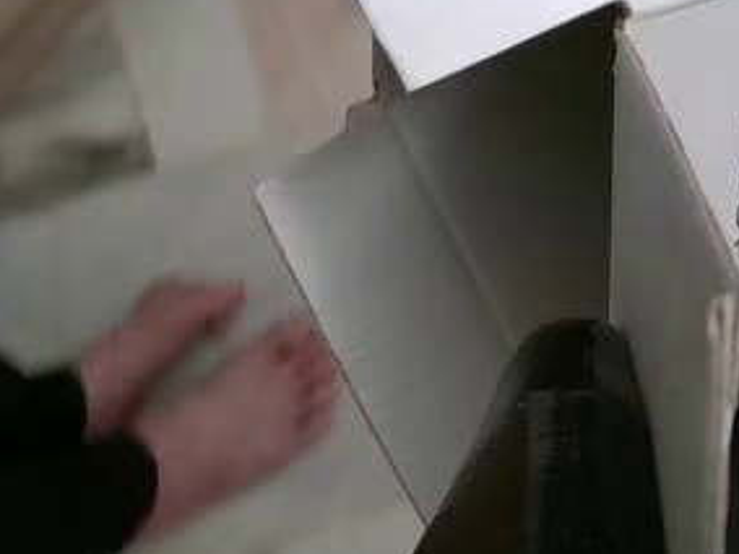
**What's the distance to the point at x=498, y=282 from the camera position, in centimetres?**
~12.0 centimetres

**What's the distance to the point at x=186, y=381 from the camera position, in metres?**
~0.895 metres

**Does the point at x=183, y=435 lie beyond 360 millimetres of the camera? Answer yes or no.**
yes

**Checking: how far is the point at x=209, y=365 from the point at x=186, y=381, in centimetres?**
~2.3 centimetres

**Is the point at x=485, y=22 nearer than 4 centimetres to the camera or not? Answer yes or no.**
no

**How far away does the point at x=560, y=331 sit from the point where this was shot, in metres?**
~0.087 metres

